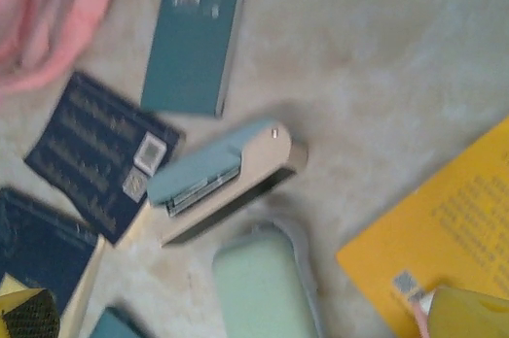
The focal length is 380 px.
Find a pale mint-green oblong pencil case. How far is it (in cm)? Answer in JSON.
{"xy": [263, 275], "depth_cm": 28.2}
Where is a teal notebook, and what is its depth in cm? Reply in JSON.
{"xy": [187, 76], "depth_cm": 37.8}
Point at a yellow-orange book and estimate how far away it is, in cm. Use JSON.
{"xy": [472, 231], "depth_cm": 25.6}
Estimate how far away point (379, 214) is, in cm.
29.6
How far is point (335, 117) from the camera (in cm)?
32.1
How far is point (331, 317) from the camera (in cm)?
30.2
